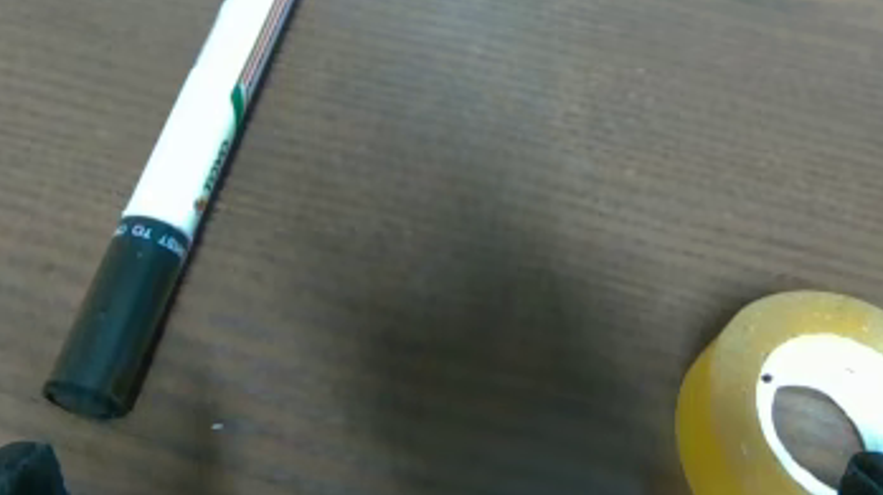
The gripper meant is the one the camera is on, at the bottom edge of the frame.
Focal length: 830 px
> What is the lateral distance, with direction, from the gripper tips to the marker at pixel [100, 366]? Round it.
6 cm left.
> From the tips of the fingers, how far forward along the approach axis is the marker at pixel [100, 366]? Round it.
About 6 cm.
